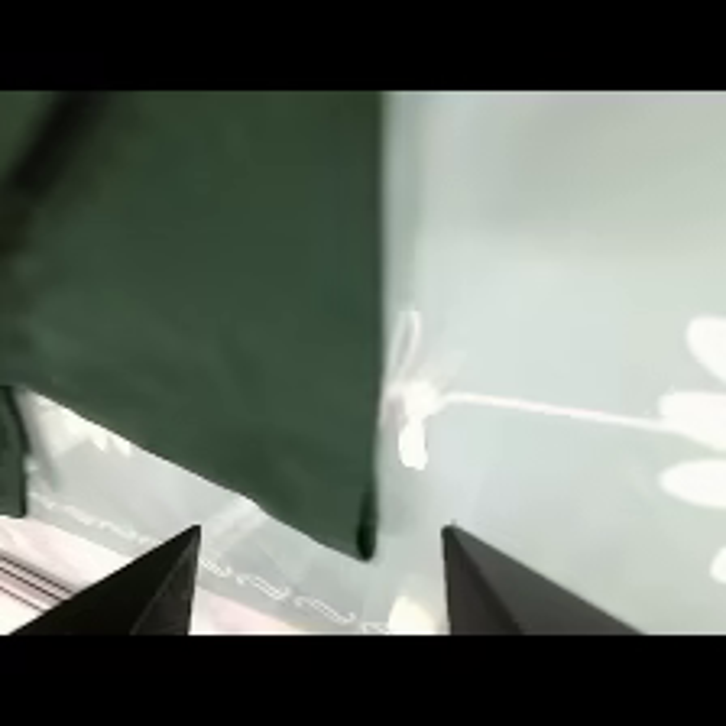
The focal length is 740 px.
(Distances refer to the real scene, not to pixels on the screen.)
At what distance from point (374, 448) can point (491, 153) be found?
4.58 inches

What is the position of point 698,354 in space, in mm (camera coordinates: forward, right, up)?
(186, 95, 12)

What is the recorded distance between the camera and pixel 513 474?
0.789 feet

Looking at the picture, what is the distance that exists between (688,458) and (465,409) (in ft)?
0.215

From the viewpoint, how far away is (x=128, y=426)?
0.357 m

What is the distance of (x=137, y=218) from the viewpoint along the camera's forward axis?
283mm

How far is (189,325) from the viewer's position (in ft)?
0.972

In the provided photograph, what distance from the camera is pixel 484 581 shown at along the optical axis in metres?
0.161

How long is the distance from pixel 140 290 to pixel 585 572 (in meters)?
0.198

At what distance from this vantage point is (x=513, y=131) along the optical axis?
0.185m

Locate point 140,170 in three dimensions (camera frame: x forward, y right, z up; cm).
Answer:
(26.8, -6.3, 8.4)

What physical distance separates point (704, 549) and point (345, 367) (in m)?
0.124

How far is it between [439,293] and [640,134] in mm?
70

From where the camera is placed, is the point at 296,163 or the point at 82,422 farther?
the point at 82,422

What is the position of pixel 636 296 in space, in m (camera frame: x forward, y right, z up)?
(0.187, 0.081, 0.027)

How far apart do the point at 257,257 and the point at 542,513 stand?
5.06 inches

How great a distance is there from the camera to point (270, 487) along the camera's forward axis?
1.040 ft

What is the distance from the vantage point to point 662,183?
17.1cm

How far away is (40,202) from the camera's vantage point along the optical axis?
31.3 centimetres

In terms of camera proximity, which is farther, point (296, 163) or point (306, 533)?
point (306, 533)

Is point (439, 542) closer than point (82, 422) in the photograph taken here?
Yes
